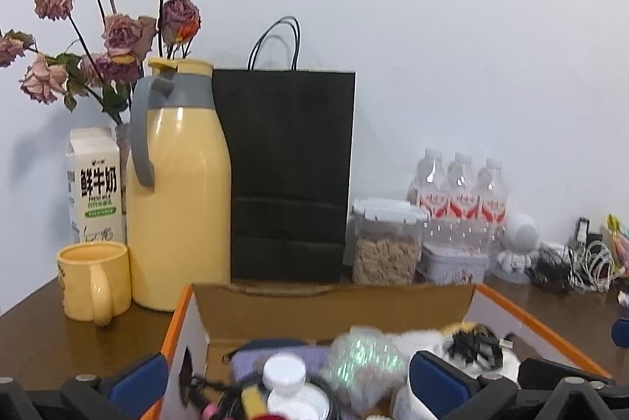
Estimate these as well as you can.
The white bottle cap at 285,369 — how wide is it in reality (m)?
0.028 m.

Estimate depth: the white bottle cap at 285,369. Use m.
0.252 m.

